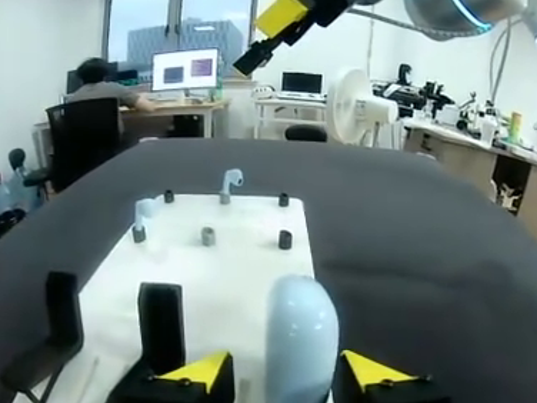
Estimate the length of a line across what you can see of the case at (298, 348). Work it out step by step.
Physical size ≈ 2.2 cm
Edges: (264, 348), (337, 348)
Apparent size = 337 - 264 = 73 px
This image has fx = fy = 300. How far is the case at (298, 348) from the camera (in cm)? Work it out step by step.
Distance = focal length × physical size / apparent size = 300 × 2.2 / 73 = 9.0 cm
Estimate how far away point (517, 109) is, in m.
2.217
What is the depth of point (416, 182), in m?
0.437
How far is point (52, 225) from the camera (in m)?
0.254
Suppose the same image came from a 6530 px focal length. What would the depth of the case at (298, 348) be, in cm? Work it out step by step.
Distance = focal length × physical size / apparent size = 6530 × 2.2 / 73 = 196.8 cm
